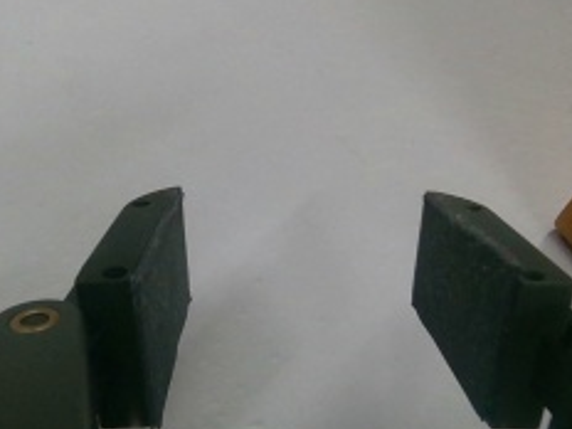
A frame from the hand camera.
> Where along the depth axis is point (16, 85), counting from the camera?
approximately 0.153 metres
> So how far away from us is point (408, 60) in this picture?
approximately 0.192 metres
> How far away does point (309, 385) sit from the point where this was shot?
approximately 0.123 metres
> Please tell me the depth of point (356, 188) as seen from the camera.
approximately 0.157 metres
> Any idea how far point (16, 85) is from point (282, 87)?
approximately 0.079 metres
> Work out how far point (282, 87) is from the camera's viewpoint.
approximately 0.173 metres
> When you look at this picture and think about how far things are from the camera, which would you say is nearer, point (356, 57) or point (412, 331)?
point (412, 331)
